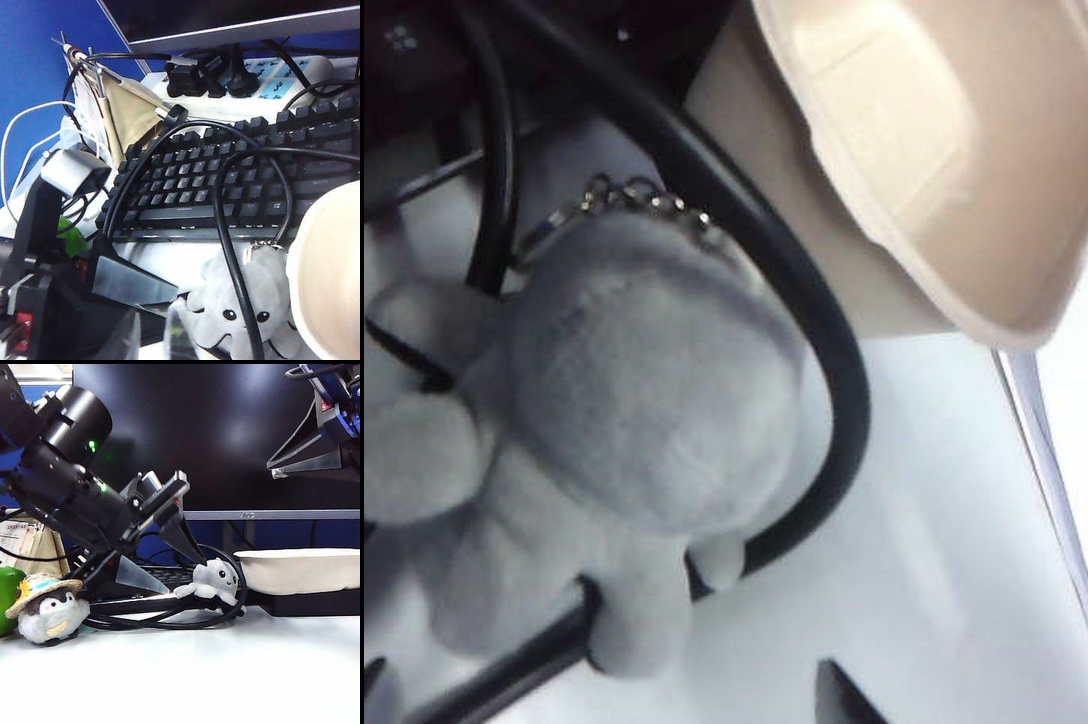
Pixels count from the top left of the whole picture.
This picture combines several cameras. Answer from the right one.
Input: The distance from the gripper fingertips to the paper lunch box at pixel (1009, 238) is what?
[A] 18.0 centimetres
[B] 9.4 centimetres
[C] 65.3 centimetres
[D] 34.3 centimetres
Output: [A] 18.0 centimetres
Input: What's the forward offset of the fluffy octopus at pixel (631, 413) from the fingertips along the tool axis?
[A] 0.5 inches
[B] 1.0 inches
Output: [B] 1.0 inches
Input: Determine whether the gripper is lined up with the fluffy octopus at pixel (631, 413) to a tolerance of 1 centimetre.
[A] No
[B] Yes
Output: [A] No
